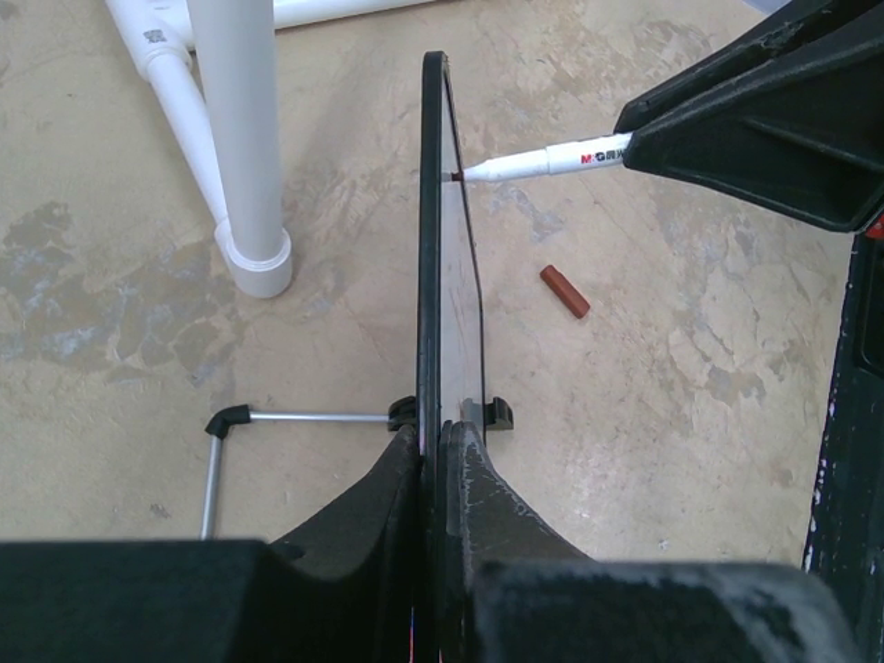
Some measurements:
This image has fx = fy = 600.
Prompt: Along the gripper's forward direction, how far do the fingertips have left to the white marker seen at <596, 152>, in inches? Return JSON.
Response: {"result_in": 3.7}

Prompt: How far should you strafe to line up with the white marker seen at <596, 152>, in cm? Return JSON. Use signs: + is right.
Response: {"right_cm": 4.9}

